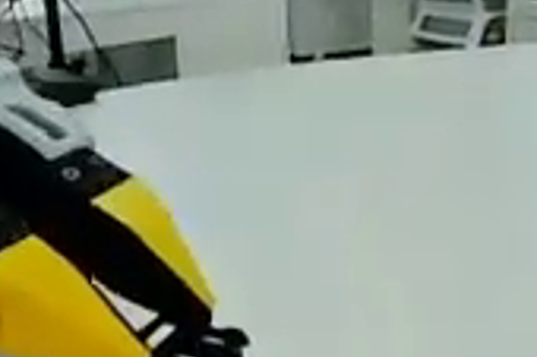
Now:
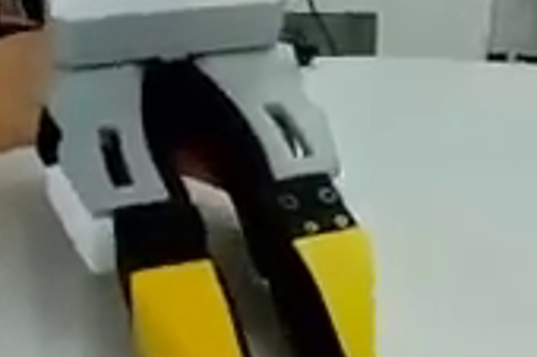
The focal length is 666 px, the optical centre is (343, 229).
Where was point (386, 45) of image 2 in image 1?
[188, 66]
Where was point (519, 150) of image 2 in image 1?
[294, 142]
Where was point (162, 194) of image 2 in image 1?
moved
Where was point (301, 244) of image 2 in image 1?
moved
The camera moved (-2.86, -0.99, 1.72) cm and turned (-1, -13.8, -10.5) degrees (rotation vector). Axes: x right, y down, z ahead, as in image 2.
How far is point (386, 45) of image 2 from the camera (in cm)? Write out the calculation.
In image 1: (188, 66)
Lens distortion: too large to triangulate
Depth ≈ 214.4 cm
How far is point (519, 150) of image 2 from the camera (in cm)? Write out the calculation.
In image 1: (294, 142)
Lens distortion: too large to triangulate
Depth ≈ 40.5 cm
